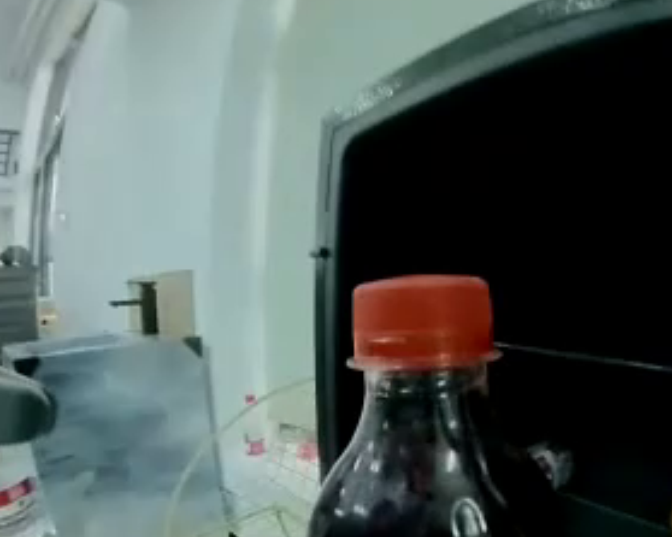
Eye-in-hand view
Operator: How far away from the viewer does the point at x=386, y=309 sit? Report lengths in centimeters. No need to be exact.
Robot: 7
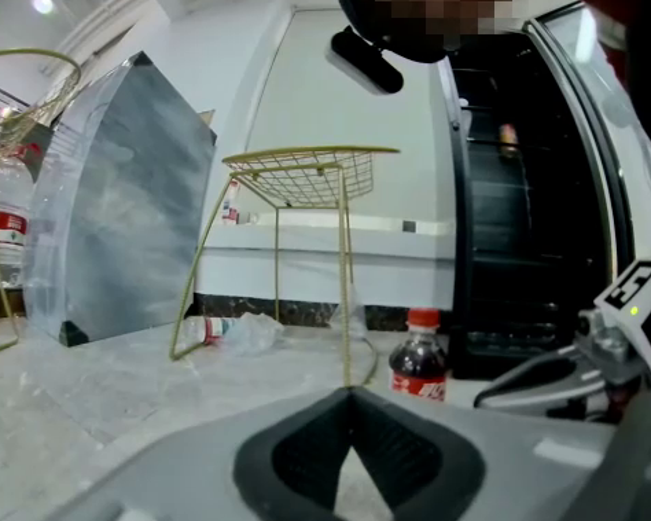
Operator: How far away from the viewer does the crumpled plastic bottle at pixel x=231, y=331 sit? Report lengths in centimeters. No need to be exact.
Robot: 48
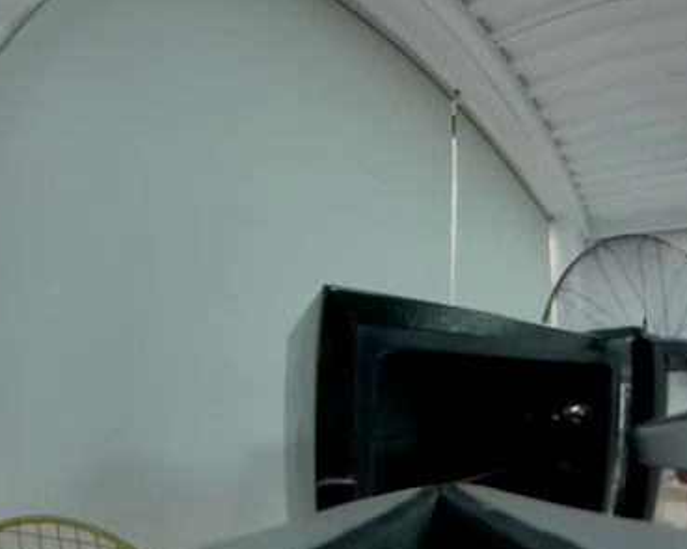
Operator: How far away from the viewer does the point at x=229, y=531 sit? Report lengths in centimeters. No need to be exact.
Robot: 55
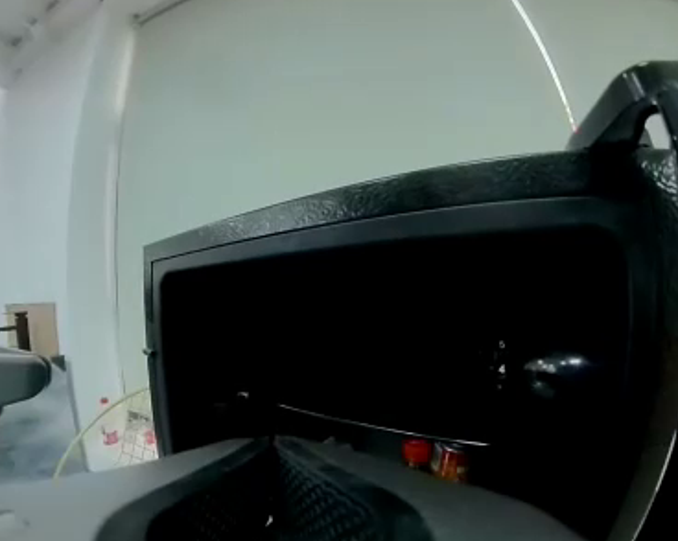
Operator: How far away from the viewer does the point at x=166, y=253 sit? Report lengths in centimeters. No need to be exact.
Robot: 23
